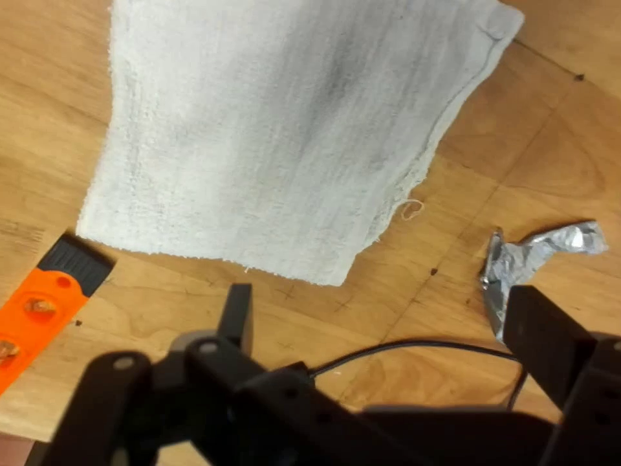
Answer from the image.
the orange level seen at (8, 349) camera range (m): 0.348
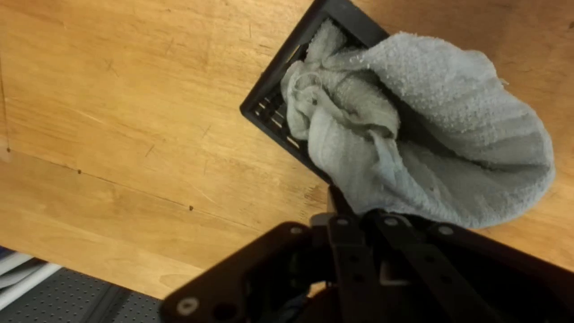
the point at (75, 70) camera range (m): 0.329
